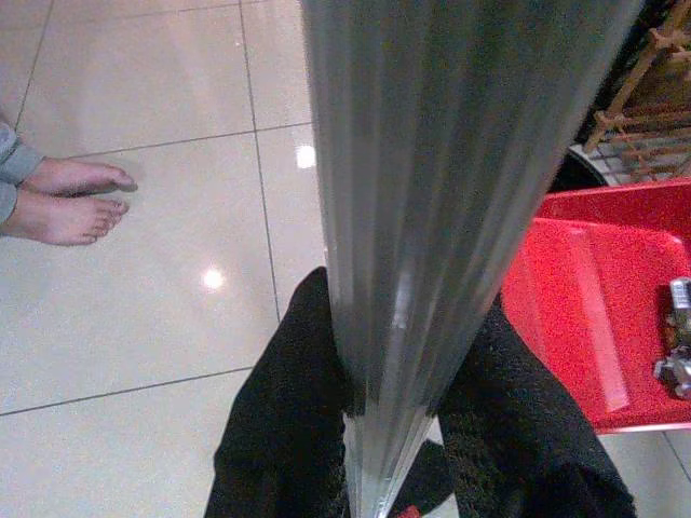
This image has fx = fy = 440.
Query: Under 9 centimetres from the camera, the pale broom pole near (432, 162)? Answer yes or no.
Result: Yes.
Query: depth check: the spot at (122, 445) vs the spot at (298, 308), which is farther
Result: The spot at (122, 445).
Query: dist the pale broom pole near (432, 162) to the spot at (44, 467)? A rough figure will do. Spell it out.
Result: Eighty-six centimetres.
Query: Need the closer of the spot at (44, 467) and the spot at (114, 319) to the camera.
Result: The spot at (44, 467).
